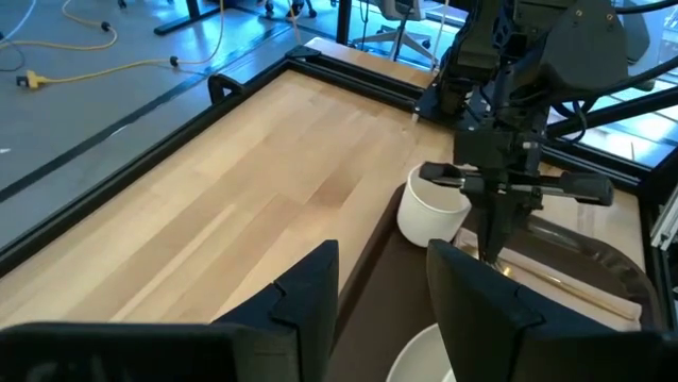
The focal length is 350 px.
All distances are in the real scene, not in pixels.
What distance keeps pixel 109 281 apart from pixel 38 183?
167.3cm

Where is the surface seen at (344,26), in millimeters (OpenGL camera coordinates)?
(39, 1109, -2321)

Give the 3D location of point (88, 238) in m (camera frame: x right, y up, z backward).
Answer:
(-0.327, -0.062, -0.447)

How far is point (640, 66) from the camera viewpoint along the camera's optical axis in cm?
76.8

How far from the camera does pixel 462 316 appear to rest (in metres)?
0.077

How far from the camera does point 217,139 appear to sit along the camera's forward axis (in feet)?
1.959

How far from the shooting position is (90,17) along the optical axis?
110.65 inches

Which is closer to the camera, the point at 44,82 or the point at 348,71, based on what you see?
the point at 348,71

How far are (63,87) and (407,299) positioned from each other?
2.615 meters

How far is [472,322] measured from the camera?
0.238 feet

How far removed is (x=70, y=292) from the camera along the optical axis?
1.305 ft

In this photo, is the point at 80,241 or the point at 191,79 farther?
the point at 191,79

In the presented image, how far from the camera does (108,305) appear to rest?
391 mm

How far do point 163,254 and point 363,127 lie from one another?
15.83 inches

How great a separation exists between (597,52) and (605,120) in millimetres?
333

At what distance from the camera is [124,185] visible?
0.507 m

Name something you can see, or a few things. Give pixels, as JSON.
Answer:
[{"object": "white cup", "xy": [435, 208]}]

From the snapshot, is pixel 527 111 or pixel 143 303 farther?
pixel 143 303
